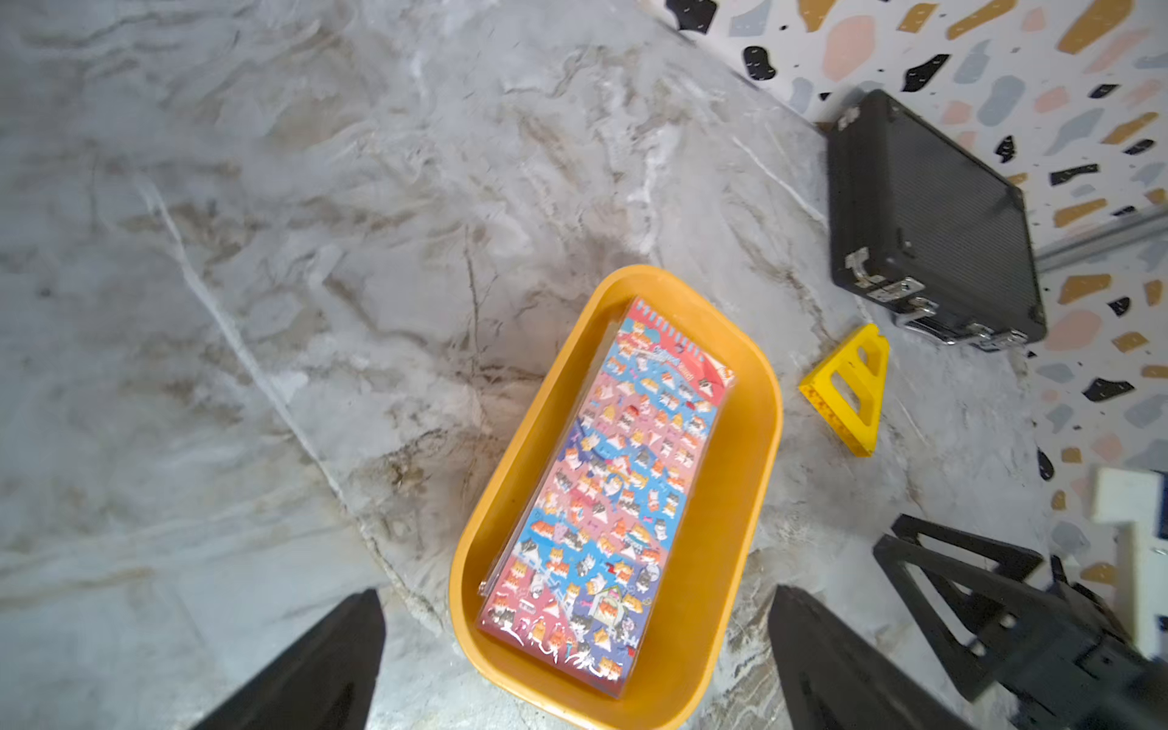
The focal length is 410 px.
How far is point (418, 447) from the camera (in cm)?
25.2
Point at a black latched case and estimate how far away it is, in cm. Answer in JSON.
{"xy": [931, 236], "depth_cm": 42.1}
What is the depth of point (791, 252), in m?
0.422
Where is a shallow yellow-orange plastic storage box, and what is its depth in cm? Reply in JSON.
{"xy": [663, 693], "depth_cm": 23.5}
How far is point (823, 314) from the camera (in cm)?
42.6
